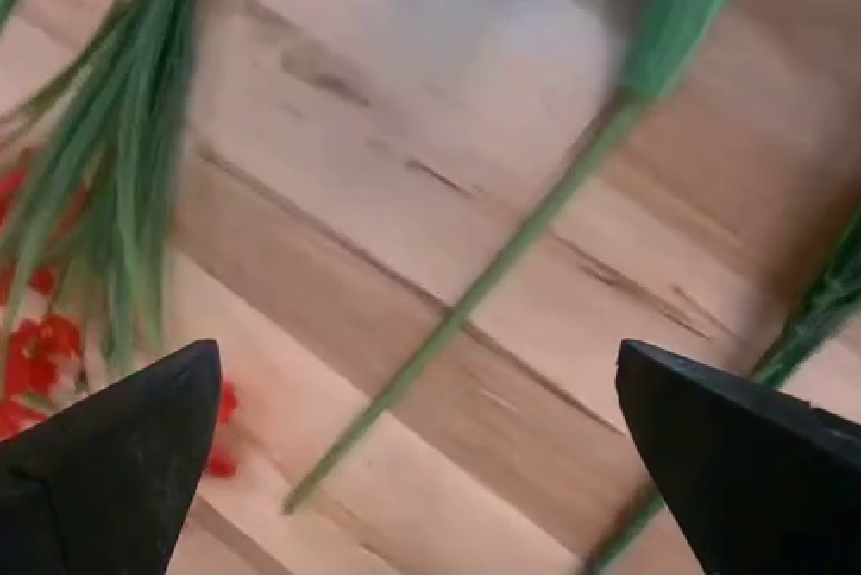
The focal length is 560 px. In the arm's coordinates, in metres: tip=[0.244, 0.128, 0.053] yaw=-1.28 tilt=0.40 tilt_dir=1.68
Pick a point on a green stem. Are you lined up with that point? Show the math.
Green stem: at (466, 306)
Going straight down, the gripper lands at: (493, 271)
Error right in the picture ≈ -0.008 m
Error up in the picture ≈ -0.012 m
Picture right, in the arm's axes = (cos(yaw), sin(yaw)) = (cos(-1.28), sin(-1.28)) = (0.287, -0.958)
Picture up, in the arm's axes = (-sin(yaw), cos(yaw)) = (0.958, 0.287)
Move = error right * picture right + error up * picture up = -0.008 * (0.287, -0.958) + (-0.012) * (0.958, 0.287) = (-0.014, 0.004) m
New position = tip + move = (0.244, 0.128) + (-0.014, 0.004) = (0.230, 0.132) m
Distance to move = sqrt((-0.014)^2 + 0.004^2) = 0.015 m
Lined up (within 0.02 m)? 0.015 < 0.02, so yes
